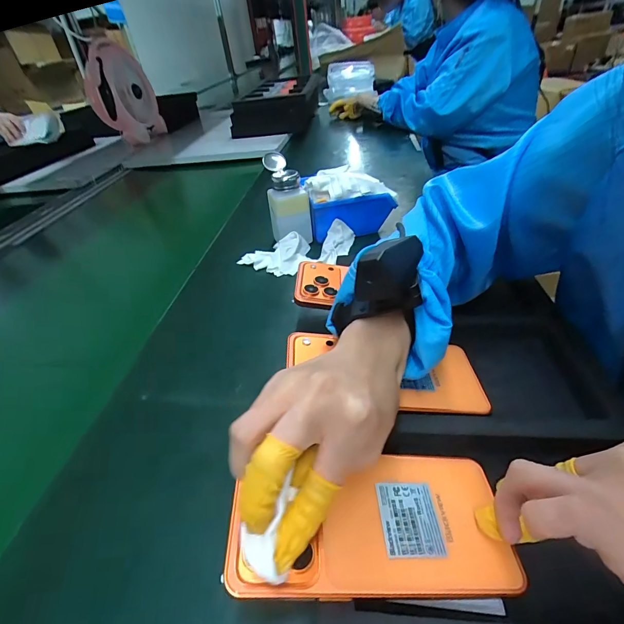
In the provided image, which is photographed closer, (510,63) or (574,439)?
(574,439)

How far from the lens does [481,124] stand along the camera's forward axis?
37.01 inches

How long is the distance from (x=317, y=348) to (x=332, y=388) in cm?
11.9

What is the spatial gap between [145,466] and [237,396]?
89 millimetres

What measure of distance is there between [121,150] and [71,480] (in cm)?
101.7

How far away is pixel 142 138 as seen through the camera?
1.027 meters

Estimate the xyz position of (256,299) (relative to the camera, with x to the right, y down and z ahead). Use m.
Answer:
(-0.069, -0.015, 0.433)

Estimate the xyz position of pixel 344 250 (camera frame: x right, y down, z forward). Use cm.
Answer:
(4.8, -9.1, 51.4)

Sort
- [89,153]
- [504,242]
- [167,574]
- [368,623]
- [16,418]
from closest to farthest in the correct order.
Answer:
[368,623] < [167,574] < [504,242] < [16,418] < [89,153]

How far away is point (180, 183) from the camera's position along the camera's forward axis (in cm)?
99.4

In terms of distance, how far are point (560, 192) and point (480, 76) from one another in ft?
2.608

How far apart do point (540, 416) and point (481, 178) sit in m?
0.199

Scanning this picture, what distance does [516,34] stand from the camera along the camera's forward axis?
810mm

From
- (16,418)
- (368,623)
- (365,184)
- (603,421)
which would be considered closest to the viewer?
(368,623)

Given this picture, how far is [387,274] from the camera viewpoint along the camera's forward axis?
0.225 metres

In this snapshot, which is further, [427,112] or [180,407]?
[427,112]

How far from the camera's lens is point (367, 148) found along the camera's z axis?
910 millimetres

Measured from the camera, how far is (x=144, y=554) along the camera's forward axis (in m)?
0.228

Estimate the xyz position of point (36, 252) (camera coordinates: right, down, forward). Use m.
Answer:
(-0.520, -0.112, 0.660)

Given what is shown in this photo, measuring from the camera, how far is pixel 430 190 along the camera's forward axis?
0.309 meters

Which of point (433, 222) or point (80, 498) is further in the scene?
point (433, 222)

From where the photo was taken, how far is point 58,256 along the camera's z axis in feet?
2.267

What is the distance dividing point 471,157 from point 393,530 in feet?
3.689
